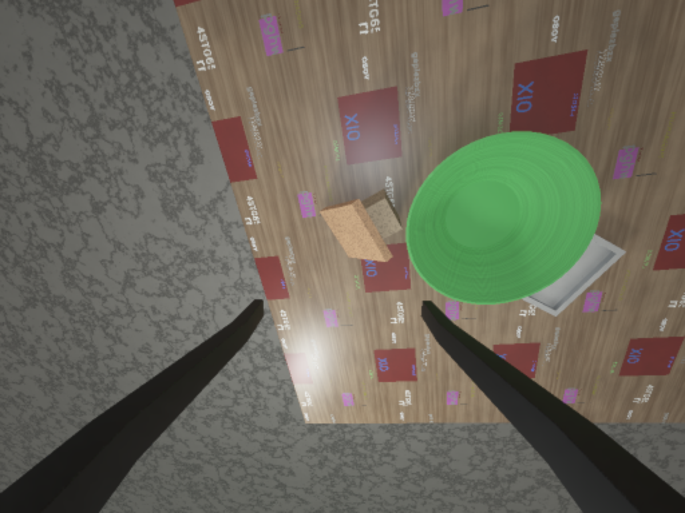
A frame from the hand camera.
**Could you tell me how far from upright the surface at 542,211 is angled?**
around 47°

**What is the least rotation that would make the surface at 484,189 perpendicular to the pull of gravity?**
around 1°

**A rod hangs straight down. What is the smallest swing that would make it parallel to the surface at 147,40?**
around 90°

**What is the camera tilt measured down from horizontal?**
around 64°

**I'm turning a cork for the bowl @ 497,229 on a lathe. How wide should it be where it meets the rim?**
around 0.21 m

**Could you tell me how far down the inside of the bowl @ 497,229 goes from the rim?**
around 0.06 m

